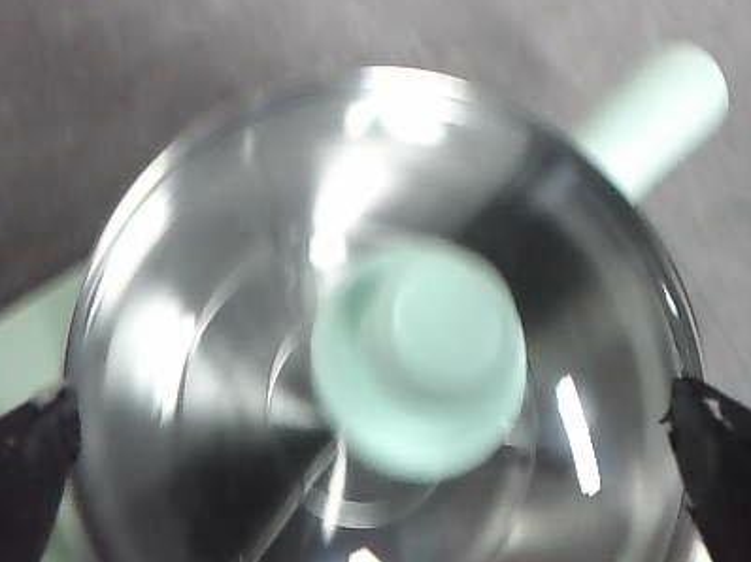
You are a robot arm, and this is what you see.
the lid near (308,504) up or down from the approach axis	down
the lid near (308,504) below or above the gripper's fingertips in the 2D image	below
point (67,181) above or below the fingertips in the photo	above
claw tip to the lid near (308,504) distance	12.0 centimeters
